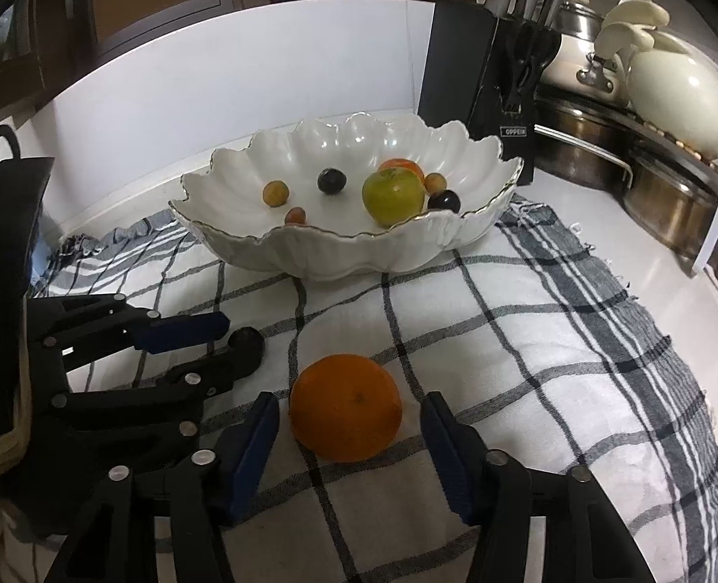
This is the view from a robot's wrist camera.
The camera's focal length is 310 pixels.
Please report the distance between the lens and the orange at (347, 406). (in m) roughly 0.108 m
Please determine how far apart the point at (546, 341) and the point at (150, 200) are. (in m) roughly 0.464 m
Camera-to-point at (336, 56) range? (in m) roughly 0.325 m
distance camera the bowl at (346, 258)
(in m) roughly 0.157 m
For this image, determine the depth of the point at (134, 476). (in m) roughly 0.055 m
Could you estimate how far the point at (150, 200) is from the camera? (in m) roughly 0.337 m
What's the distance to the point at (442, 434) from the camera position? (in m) roughly 0.090 m
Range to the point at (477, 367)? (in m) roughly 0.153 m
